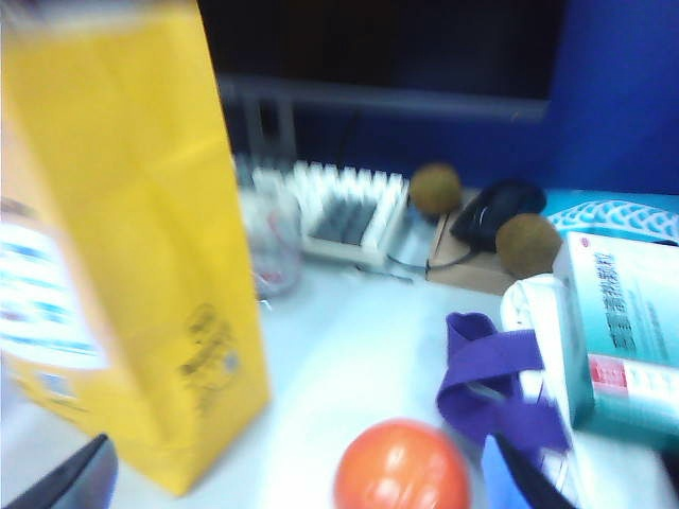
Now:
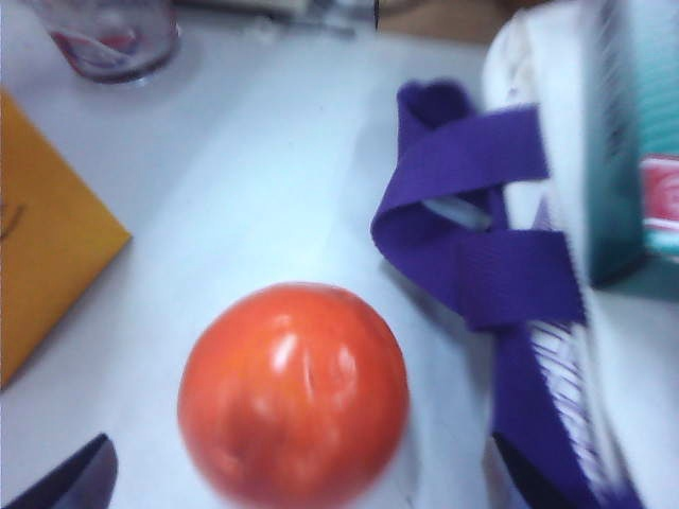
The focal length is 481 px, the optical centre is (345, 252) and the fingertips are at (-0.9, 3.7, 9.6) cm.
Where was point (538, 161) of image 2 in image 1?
[538, 360]
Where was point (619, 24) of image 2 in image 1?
[572, 290]
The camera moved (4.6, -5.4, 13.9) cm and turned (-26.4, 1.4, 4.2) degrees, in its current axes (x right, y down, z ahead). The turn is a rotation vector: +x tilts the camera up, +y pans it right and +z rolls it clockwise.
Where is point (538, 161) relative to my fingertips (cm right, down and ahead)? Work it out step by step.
In image 1: (538, 360)
Lens distortion: small
Corrected for the turn = (538, 360) rotated by (26.4, -1.4, -4.2) degrees = (525, 120)
Disparity in y = 120 − 161 = -41 px
Pixels from centre = 120 − 252 = -132 px
Depth = (focal length × move down − pixels from centre × move ahead) / disparity = (481 × (-5.4) − (-132) × 13.9) / (-41) = (-2597.4 − (-1834.8)) / (-41) = -762.6 / (-41) = 18.6 cm
Right of the camera = (x − centre x) × depth / focal length = (538 − 345) × 18.6 / 481 = 7.5 cm
Down from the camera = (y − centre y) × depth / focal length = (161 − 252) × 18.6 / 481 = -3.5 cm
From the fingertips = (right, down, depth) − fingertips = (7.5, -3.5, 18.6) − (-0.9, 3.7, 9.6) = (8.4, -7.2, 9.0) cm
Would closing now pinch that exact spot? no
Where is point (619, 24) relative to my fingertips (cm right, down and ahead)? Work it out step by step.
In image 1: (572, 290)
Lens distortion: small
Corrected for the turn = (572, 290) rotated by (26.4, -1.4, -4.2) degrees = (569, 42)
Disparity in x = 569 − 619 = -50 px
Pixels from centre = 569 − 345 = 224 px
Depth = (focal length × move right − pixels from centre × move ahead) / disparity = (481 × 4.6 − 224 × 13.9) / (-50) = (2212.6 − 3113.6) / (-50) = -901 / (-50) = 18.0 cm
Right of the camera = (x − centre x) × depth / focal length = (619 − 345) × 18.0 / 481 = 10.3 cm
Down from the camera = (y − centre y) × depth / focal length = (24 − 252) × 18.0 / 481 = -8.5 cm
From the fingertips = (right, down, depth) − fingertips = (10.3, -8.5, 18.0) − (-0.9, 3.7, 9.6) = (11.2, -12.2, 8.4) cm
Would closing now pinch that exact spot? no
